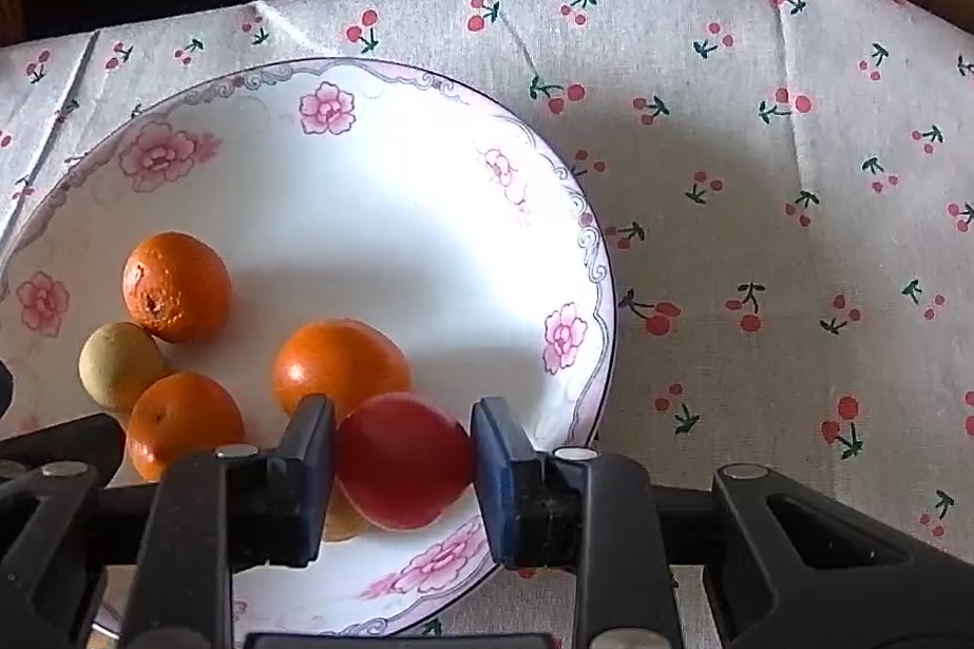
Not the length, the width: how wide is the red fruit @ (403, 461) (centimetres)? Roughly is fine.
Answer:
2 cm
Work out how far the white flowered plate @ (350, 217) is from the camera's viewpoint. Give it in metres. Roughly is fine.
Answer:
0.25 m
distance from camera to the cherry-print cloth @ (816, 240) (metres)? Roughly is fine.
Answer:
0.22 m
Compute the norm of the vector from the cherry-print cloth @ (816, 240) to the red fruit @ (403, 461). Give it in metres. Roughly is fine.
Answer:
0.16 m
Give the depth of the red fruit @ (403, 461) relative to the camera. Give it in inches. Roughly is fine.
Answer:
5 in
